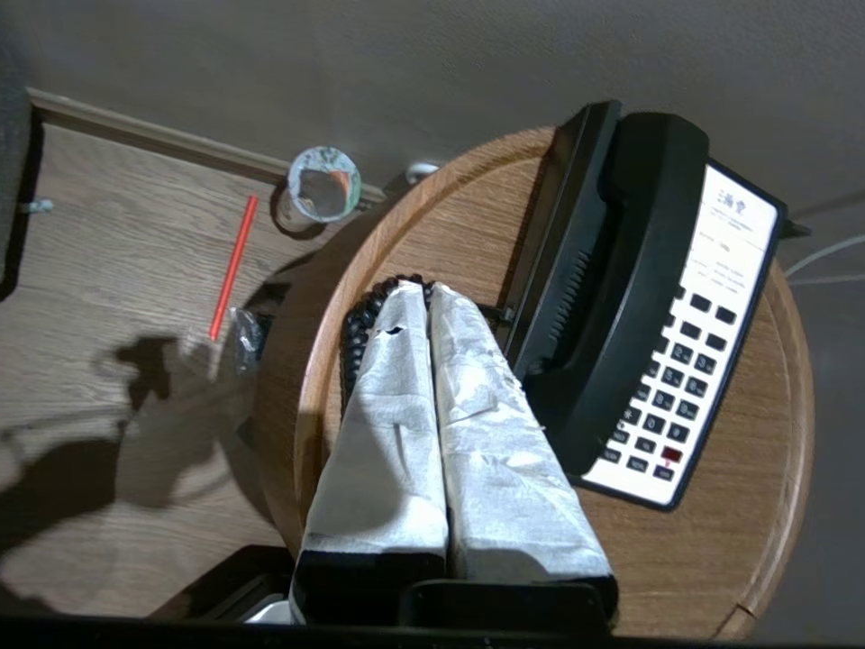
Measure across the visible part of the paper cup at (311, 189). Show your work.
Real span: about 9.8 cm
Edges: (287, 181), (356, 205)
Apparent span = sqrt((356 - 287)^2 + (205 - 181)^2) = 73 px
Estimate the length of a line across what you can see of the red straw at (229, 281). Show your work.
Real span: about 23.5 cm
Edges: (212, 339), (255, 195)
Apparent span = sqrt((255 - 212)^2 + (339 - 195)^2) = 150 px
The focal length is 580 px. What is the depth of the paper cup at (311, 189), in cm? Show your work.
Distance = focal length * real span / apparent span = 580 * 9.8 / 73 = 77.9 cm
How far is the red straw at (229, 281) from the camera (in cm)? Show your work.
Distance = focal length * real span / apparent span = 580 * 23.5 / 150 = 90.9 cm
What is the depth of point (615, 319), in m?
0.291
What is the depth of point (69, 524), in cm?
82.5
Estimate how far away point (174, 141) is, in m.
0.797
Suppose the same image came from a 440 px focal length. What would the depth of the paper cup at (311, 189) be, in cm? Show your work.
Distance = focal length * real span / apparent span = 440 * 9.8 / 73 = 59.1 cm
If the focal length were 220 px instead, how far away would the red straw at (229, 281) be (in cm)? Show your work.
Distance = focal length * real span / apparent span = 220 * 23.5 / 150 = 34.5 cm
